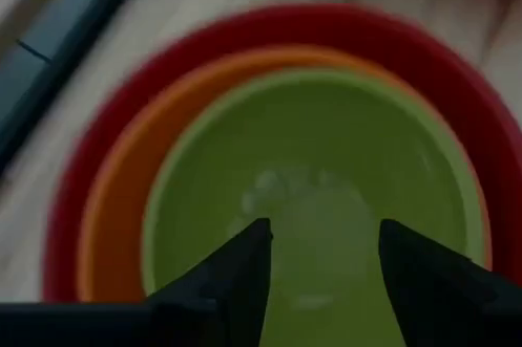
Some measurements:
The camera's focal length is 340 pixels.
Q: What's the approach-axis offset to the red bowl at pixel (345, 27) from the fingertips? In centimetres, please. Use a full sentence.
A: The approach-axis offset between the TCP and the red bowl at pixel (345, 27) is 13.1 centimetres.
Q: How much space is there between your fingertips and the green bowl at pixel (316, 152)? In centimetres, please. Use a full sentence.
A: Measured from the fingertips, the green bowl at pixel (316, 152) is 13.8 centimetres away.
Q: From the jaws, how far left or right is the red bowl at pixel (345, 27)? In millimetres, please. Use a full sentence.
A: Lining my fingers up with the red bowl at pixel (345, 27) takes a sideways move of 16 millimetres right.
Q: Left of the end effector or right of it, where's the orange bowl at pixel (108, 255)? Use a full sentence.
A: From the hand's current position, the orange bowl at pixel (108, 255) is to the left.
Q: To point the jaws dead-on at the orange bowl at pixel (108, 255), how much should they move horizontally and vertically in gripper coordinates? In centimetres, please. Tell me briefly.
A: Move 12.3 centimetres left and 5.4 centimetres down.
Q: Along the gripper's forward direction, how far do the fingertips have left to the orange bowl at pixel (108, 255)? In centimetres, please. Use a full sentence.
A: The along-axis distance from the fingertips to the orange bowl at pixel (108, 255) works out to 7.3 centimetres.
